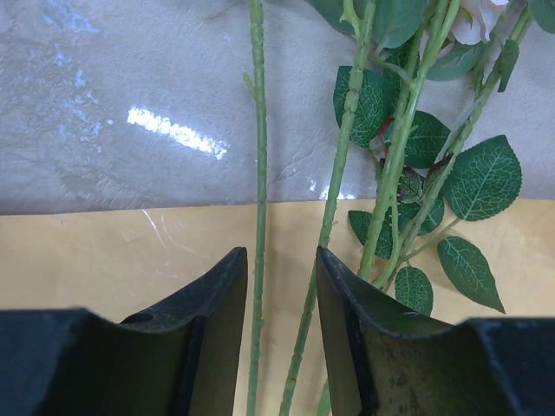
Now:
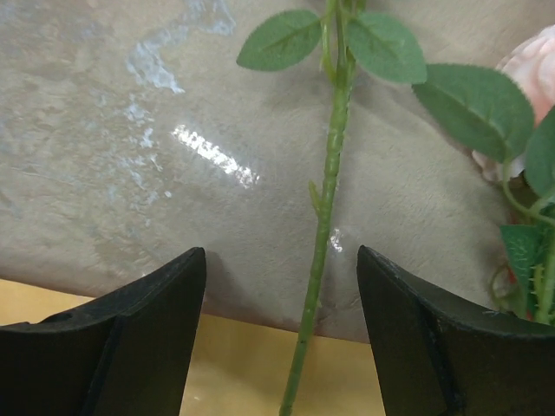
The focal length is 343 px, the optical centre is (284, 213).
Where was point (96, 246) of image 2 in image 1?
[62, 179]
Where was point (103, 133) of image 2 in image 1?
[40, 82]
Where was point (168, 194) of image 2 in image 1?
[110, 122]
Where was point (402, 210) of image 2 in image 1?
[304, 91]
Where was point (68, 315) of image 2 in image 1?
on the gripper
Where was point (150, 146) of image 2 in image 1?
[84, 84]
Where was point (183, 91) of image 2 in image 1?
[99, 31]
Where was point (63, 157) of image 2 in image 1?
[12, 110]
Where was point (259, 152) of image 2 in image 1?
[177, 69]
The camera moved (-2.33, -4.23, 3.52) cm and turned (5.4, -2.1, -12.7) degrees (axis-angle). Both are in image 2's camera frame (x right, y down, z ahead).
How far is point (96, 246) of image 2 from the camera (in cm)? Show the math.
Same point in image 1: (62, 179)
Lens distortion: small
With the camera's turn undone = (62, 179) rotated by (-5.4, 2.1, 12.7) degrees = (91, 167)
Shift in y = 167 − 246 = -79 px
Pixels from centre = 167 − 213 = -46 px
Depth = (focal length × move down − pixels from centre × move ahead) ÷ shift = (343 × (-4.23) − (-46) × 3.52) ÷ (-79) = (-1450.89 − (-161.92)) ÷ (-79) = -1288.97 ÷ (-79) = 16.3 cm
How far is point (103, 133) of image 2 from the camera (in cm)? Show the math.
Same point in image 1: (40, 82)
Lens distortion: small
With the camera's turn undone = (40, 82) rotated by (-5.4, 2.1, 12.7) degrees = (96, 75)
Shift in y = 75 − 133 = -58 px
Pixels from centre = 75 − 213 = -138 px
Depth = (focal length × move down − pixels from centre × move ahead) ÷ shift = (343 × (-4.23) − (-138) × 3.52) ÷ (-58) = (-1450.89 − (-485.76)) ÷ (-58) = -965.13 ÷ (-58) = 16.6 cm
